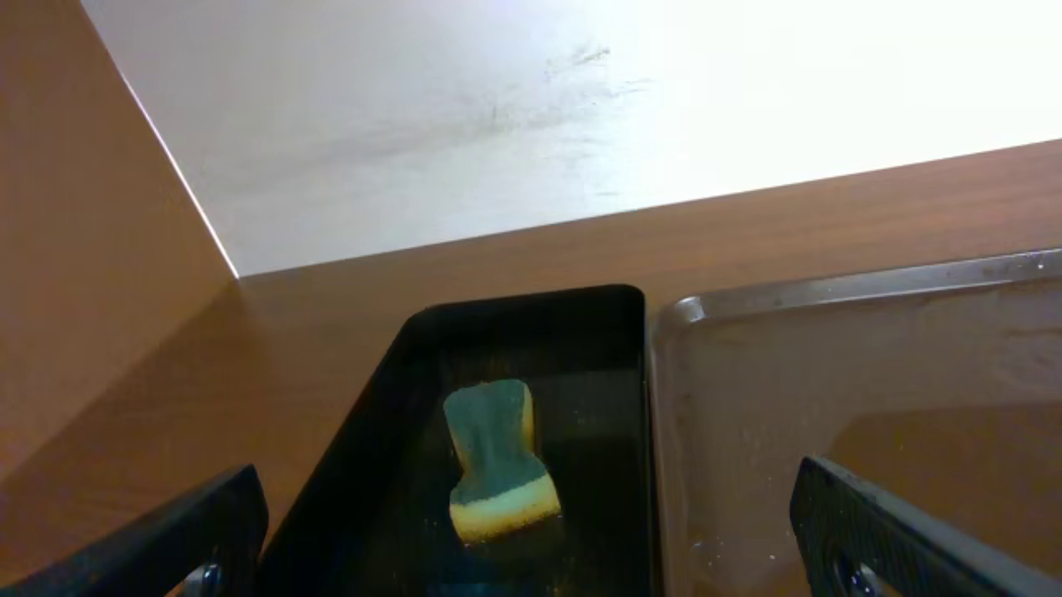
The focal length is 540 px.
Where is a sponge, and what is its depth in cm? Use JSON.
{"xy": [503, 496], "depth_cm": 28.9}
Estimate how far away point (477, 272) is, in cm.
58.0
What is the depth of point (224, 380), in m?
0.51
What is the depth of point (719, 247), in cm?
50.0
